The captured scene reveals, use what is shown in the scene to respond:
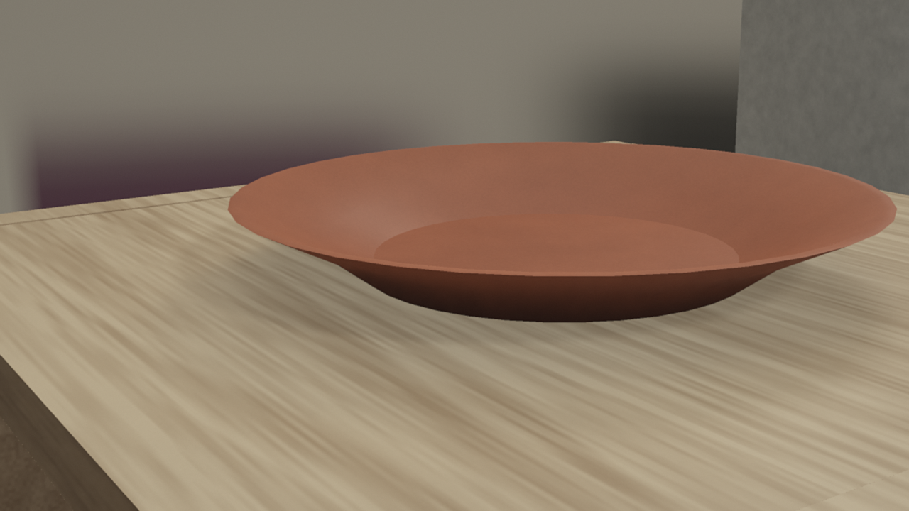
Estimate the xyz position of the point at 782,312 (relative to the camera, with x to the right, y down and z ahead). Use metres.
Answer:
(0.081, 0.014, 0.299)

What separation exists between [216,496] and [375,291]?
4.92 inches

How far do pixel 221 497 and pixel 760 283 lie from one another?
17.6 centimetres

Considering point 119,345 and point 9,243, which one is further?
point 9,243

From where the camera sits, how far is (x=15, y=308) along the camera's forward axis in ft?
1.015

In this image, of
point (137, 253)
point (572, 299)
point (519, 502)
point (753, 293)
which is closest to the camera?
point (519, 502)

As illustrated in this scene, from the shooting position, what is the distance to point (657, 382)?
0.828 ft

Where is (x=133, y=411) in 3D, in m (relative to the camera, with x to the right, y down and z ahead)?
(-0.063, 0.031, 0.239)

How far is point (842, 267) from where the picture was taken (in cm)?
34.0

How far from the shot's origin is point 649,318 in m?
0.296

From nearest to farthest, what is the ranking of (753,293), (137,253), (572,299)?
(572,299) → (753,293) → (137,253)

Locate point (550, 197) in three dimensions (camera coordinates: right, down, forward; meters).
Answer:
(0.031, -0.019, 0.400)

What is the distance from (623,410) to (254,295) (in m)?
0.120

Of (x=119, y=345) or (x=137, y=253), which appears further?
(x=137, y=253)

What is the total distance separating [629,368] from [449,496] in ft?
0.238

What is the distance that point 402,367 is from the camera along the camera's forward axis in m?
0.263

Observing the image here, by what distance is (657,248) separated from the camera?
347 mm

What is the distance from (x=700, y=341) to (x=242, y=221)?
4.60 inches

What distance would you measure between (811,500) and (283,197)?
19.9 centimetres

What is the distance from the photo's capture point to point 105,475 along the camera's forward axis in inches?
8.33

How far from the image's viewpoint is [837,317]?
295mm

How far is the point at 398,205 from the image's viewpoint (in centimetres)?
38.4
